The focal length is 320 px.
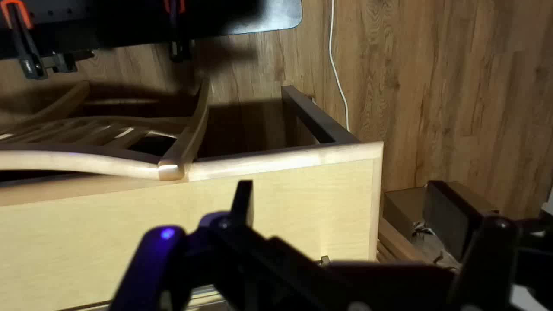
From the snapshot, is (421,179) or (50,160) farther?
(421,179)

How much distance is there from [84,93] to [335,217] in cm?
115.1

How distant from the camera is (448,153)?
1.775 meters

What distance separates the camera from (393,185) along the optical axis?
1.792 metres

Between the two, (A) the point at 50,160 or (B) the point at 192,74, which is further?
(B) the point at 192,74

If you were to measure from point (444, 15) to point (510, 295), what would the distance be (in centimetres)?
168.2

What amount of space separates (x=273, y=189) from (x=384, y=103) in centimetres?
115.0

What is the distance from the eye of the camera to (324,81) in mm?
1462

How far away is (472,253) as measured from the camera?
9.1 cm

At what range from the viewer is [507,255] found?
91 millimetres

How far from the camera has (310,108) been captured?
41.18 inches

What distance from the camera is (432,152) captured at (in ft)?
5.739

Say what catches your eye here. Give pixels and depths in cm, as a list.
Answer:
- table (298, 203): 61.7 cm

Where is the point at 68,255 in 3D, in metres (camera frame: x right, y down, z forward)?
(-0.384, 0.183, 0.581)

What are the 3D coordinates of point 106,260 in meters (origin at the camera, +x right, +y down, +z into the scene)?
(-0.325, 0.196, 0.597)

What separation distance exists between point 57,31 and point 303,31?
1039 mm

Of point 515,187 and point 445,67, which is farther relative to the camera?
point 515,187

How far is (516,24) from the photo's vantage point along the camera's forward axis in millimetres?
1549
